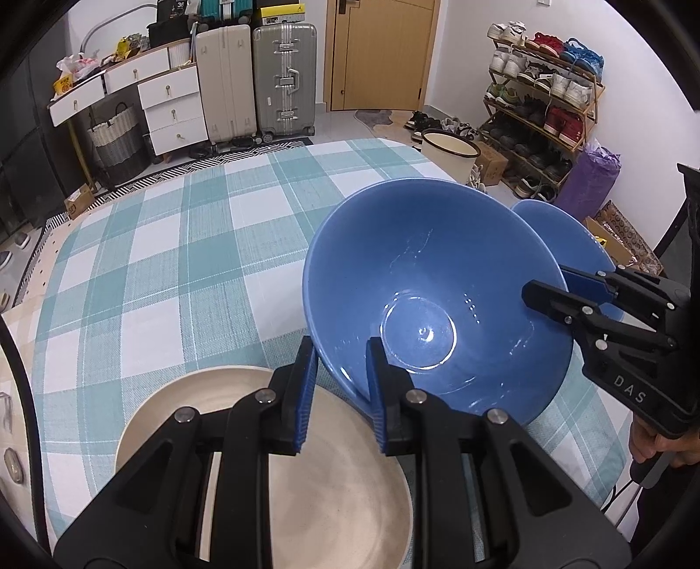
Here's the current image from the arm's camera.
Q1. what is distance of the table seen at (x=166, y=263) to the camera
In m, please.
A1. I'd say 0.33 metres.

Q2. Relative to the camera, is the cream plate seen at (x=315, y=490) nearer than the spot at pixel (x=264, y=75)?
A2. yes

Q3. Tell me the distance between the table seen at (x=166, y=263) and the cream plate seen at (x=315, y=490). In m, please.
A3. Approximately 0.34 metres.

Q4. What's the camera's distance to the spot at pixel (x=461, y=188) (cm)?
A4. It's about 20 centimetres away.

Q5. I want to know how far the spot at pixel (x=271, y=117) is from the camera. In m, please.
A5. The depth is 1.63 metres.

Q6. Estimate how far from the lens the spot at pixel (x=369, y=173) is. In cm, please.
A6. The depth is 49 centimetres.

